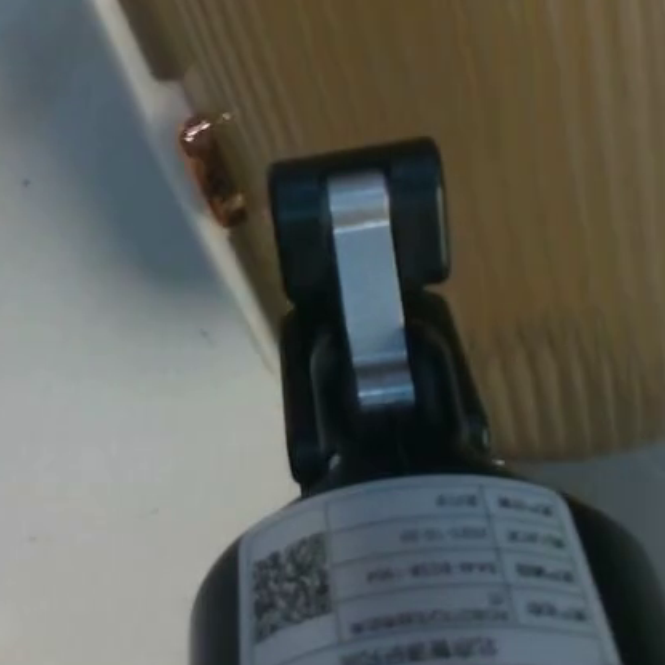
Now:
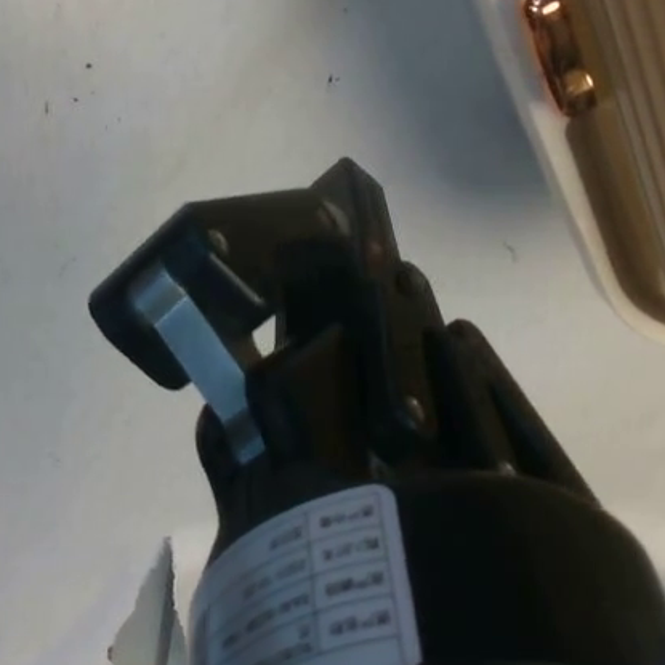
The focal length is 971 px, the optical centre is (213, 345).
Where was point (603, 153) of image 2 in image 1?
[259, 256]
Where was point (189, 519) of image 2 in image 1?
out of view
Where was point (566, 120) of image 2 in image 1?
[226, 231]
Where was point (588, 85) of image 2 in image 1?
[240, 203]
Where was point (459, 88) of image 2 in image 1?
[144, 190]
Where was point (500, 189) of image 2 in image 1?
[188, 279]
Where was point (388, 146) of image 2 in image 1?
[84, 242]
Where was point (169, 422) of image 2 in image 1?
out of view
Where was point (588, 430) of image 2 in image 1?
[283, 490]
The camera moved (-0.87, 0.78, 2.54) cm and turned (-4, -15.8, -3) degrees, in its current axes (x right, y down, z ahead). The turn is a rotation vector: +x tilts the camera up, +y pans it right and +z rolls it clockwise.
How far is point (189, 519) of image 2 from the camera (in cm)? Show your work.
Same point in image 1: out of view, so can't triangulate
Depth by eye ≈ 60.7 cm
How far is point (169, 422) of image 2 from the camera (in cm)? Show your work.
Same point in image 1: out of view, so can't triangulate
Depth by eye ≈ 55.9 cm
